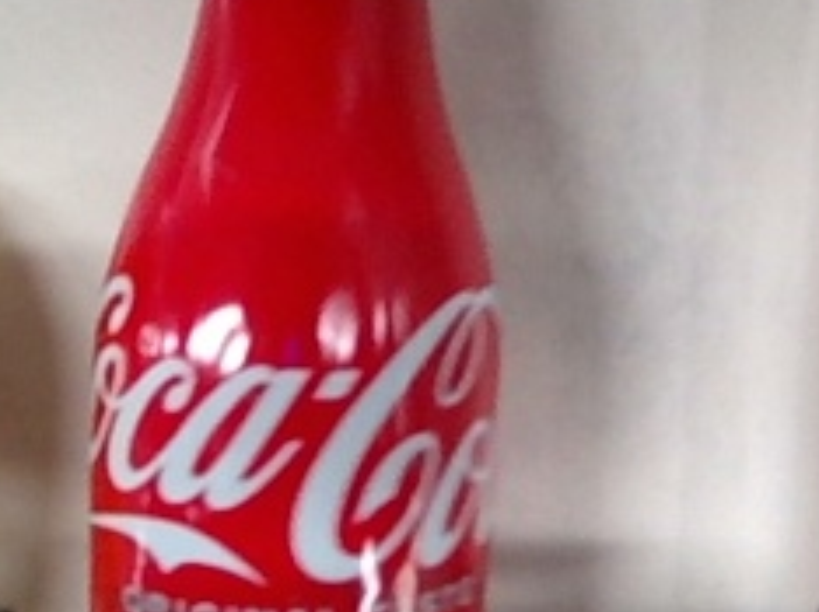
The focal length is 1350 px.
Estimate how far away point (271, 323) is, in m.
0.14
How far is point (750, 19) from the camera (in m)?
0.20
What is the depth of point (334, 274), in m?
0.15
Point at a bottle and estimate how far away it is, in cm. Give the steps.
Location: (299, 337)
Endpoints: (95, 357), (493, 372)
Size in pixels = sqrt((493 - 95)^2 + (372 - 357)^2) = 398 px
Real size: about 4.6 cm
Depth = focal length * real size / size in pixels = 1350 * 4.6 / 398 = 15.6 cm
